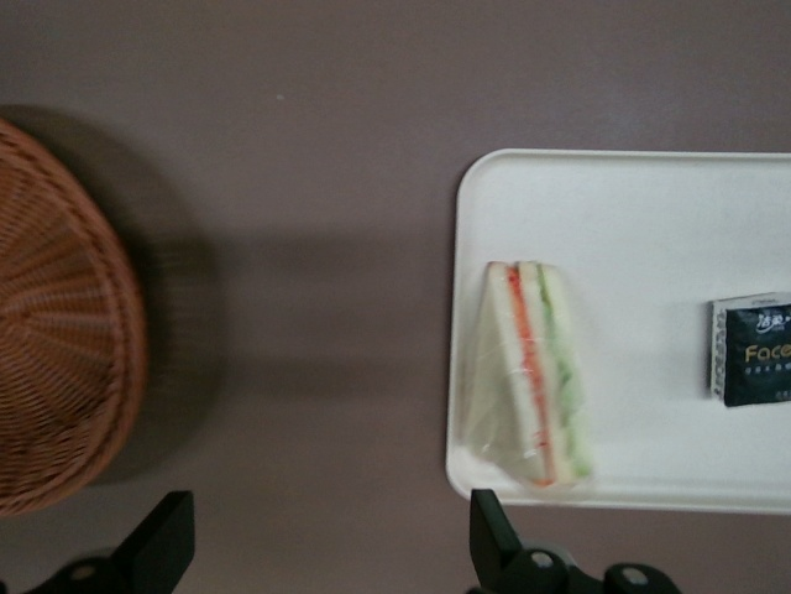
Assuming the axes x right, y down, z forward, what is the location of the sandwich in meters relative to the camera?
(0.085, 0.043, 0.302)
